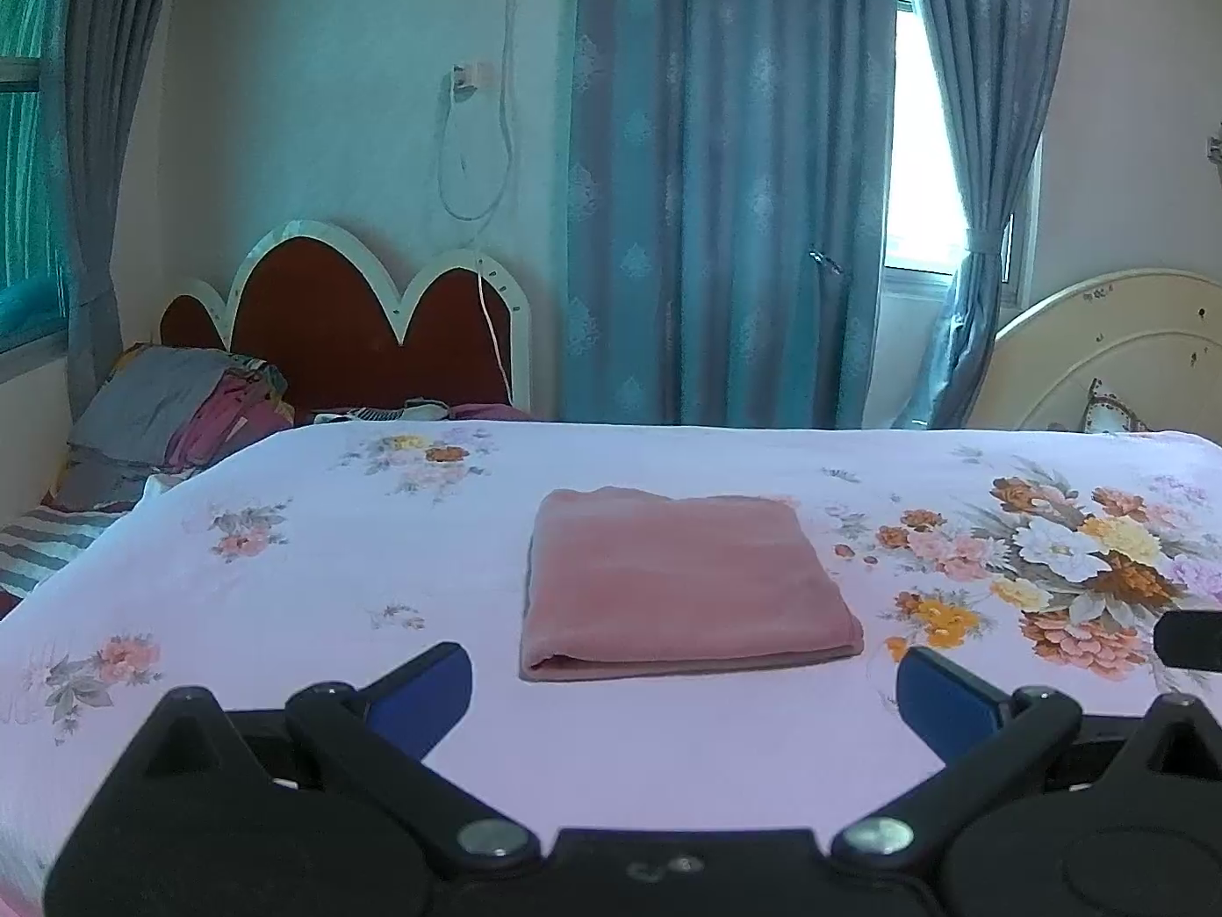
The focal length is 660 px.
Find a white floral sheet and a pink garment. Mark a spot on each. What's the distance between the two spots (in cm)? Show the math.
White floral sheet: at (329, 551), depth ≈ 56.4 cm
Pink garment: at (641, 582), depth ≈ 50.4 cm
Difference across the image ≈ 30.9 cm
Depth difference = 56.4 - 50.4 = 6.0 cm
Total distance = sqrt(difference across the image^2 + depth difference^2) = sqrt(30.9^2 + 6.0^2) = 31.5 cm
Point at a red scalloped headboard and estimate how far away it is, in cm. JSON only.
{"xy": [314, 305], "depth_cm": 166.6}
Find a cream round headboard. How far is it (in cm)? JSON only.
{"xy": [1173, 344], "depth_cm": 166.0}
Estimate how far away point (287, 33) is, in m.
1.391
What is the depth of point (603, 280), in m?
1.632
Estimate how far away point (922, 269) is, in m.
1.689
